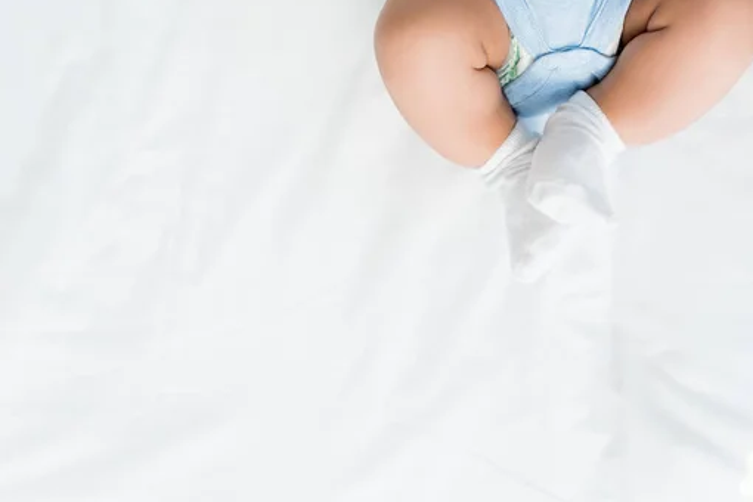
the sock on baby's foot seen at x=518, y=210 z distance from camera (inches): 35.2
